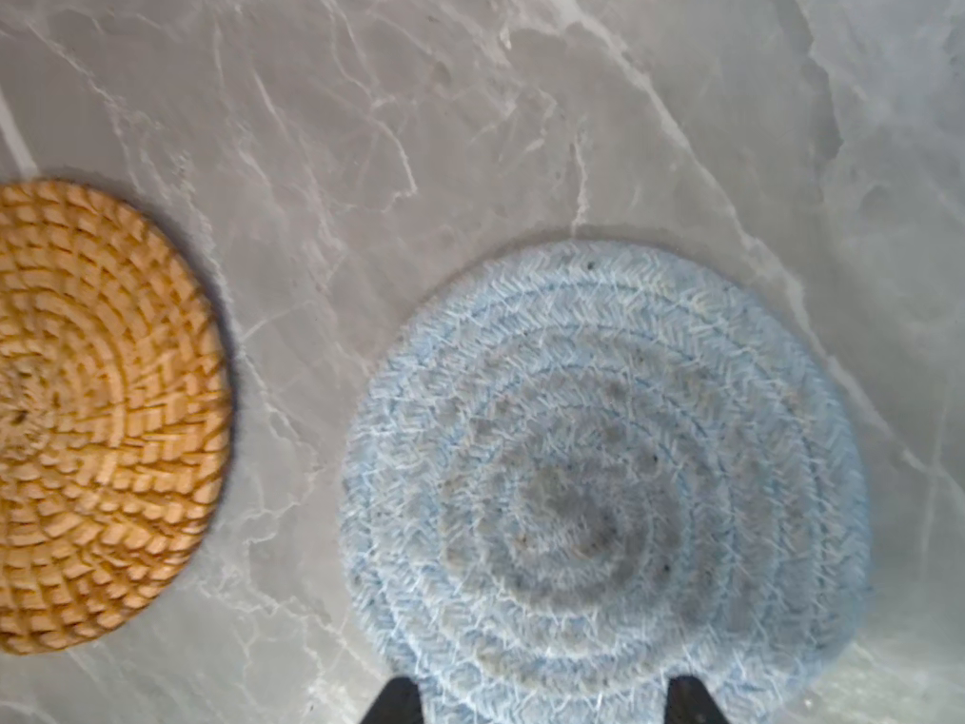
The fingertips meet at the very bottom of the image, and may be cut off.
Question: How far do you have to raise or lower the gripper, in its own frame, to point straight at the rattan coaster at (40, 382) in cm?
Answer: 1.0cm up

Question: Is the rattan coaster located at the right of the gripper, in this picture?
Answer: no

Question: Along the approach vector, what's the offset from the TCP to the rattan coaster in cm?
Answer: approx. 7.5cm

